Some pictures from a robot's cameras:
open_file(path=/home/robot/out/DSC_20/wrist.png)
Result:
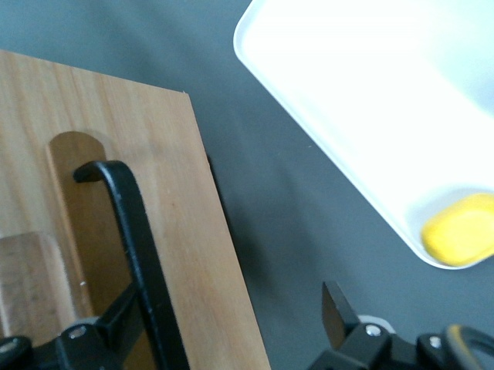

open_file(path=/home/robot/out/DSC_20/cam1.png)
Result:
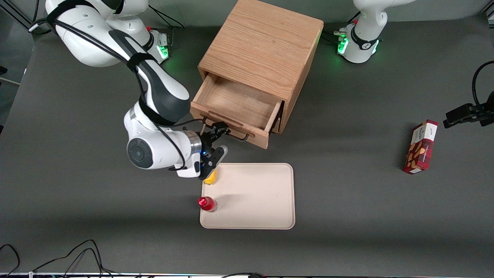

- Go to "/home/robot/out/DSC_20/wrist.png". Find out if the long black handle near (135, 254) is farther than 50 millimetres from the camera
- Yes.
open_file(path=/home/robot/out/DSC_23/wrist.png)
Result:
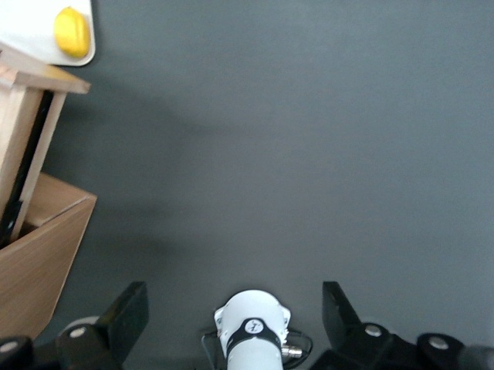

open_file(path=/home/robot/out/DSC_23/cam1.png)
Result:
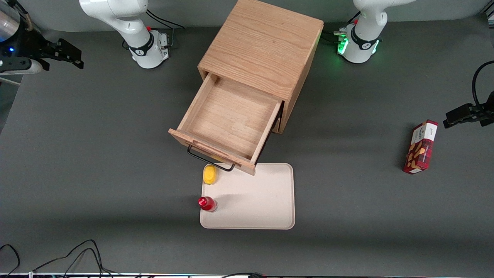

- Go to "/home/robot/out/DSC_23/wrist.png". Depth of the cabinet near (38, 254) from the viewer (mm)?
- 506 millimetres.
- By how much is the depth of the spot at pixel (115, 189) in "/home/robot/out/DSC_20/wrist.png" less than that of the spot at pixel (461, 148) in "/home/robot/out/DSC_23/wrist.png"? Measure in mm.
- 535 millimetres.
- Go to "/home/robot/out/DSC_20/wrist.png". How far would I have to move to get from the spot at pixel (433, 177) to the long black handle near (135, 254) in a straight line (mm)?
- 295 millimetres.
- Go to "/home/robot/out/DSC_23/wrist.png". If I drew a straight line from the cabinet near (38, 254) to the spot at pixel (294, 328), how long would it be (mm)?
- 608 millimetres.
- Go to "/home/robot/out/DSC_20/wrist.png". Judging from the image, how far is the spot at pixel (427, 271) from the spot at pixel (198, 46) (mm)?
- 418 millimetres.
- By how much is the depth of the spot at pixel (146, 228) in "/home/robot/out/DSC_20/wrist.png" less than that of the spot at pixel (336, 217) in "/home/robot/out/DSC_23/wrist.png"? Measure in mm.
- 566 millimetres.
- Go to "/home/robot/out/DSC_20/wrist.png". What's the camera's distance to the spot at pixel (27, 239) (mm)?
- 138 millimetres.
